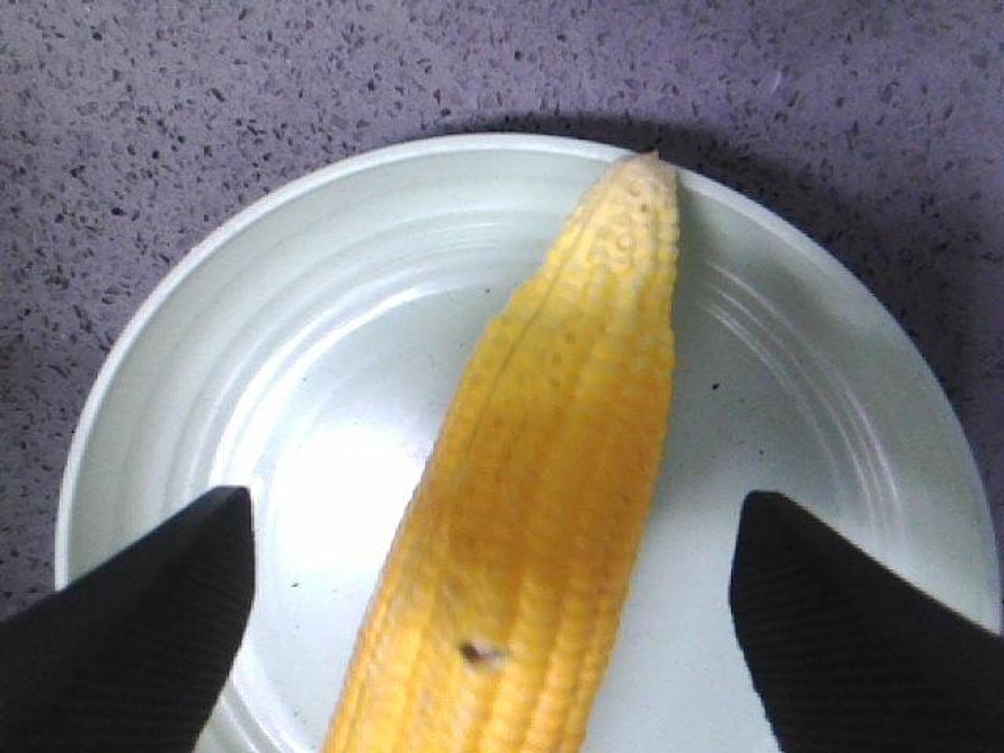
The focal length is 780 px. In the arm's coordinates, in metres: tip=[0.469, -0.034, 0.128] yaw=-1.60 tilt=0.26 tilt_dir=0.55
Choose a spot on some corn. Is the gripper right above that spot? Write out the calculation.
Corn: at (490, 631)
Where the gripper would land: (515, 513)
Gap right in the image: about -0.003 m
Gap up in the image: about -0.021 m
Image right, in the arm's axes = (cos(yaw), sin(yaw)) = (cos(-1.60), sin(-1.60)) = (-0.029, -1.000)
Image up, in the arm's axes = (-sin(yaw), cos(yaw)) = (1.000, -0.029)
Move = gap right * image right + gap up * image up = -0.003 * (-0.029, -1.000) + (-0.021) * (1.000, -0.029) = (-0.021, 0.004) m
Goal = tip + move = (0.469, -0.034) + (-0.021, 0.004) = (0.448, -0.030) m
Length of the move = sqrt((-0.021)^2 + 0.004^2) = 0.021 m
Lined up (within 0.02 m)? 0.021 >= 0.02, so no
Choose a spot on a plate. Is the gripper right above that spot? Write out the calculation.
Plate: at (291, 364)
Where the gripper would land: (515, 513)
Gap right in the image: about -0.058 m
Gap up in the image: about 0.016 m
Image right, in the arm's axes = (cos(yaw), sin(yaw)) = (cos(-1.60), sin(-1.60)) = (-0.029, -1.000)
Image up, in the arm's axes = (-sin(yaw), cos(yaw)) = (1.000, -0.029)
Move = gap right * image right + gap up * image up = -0.058 * (-0.029, -1.000) + 0.016 * (1.000, -0.029) = (0.018, 0.058) m
Goal = tip + move = (0.469, -0.034) + (0.018, 0.058) = (0.487, 0.024) m
Length of the move = sqrt(0.018^2 + 0.058^2) = 0.061 m
Lined up (within 0.02 m)? 0.061 >= 0.02, so no
